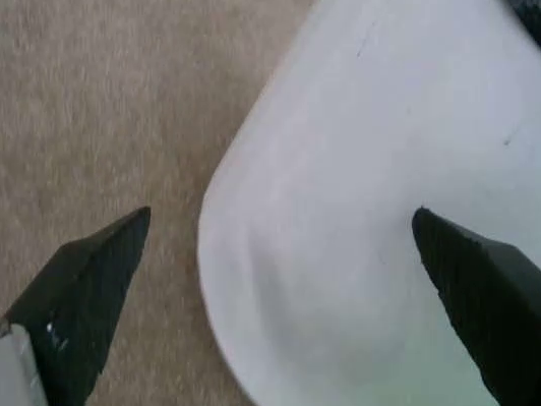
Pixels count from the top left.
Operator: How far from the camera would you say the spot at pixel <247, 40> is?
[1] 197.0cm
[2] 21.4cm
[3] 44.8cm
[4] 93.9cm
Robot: [3] 44.8cm
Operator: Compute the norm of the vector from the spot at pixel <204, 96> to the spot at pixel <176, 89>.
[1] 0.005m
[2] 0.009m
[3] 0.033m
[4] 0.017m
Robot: [3] 0.033m
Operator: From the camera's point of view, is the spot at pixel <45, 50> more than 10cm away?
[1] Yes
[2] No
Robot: [1] Yes
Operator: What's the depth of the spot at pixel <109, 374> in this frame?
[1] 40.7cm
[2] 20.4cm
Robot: [2] 20.4cm
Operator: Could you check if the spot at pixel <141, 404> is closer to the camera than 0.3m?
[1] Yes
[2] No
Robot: [1] Yes
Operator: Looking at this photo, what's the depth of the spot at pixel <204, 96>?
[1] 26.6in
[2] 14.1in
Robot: [2] 14.1in
